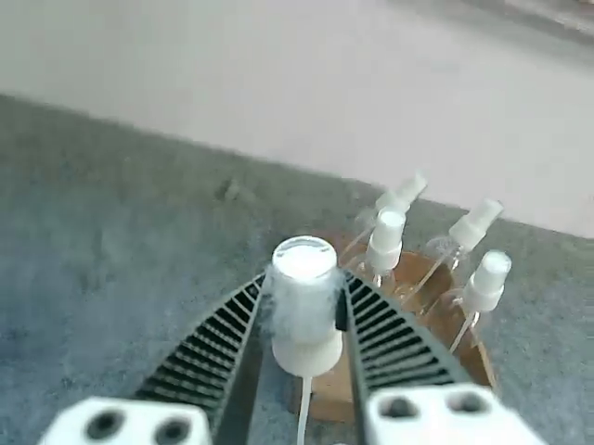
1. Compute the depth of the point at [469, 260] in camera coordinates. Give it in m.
Its depth is about 0.491 meters.
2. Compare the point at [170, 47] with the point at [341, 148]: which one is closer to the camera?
Going with the point at [170, 47].
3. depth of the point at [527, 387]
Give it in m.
The point at [527, 387] sits about 0.383 meters away.
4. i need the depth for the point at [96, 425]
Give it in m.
Around 0.074 meters.
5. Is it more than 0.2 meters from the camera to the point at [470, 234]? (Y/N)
Y
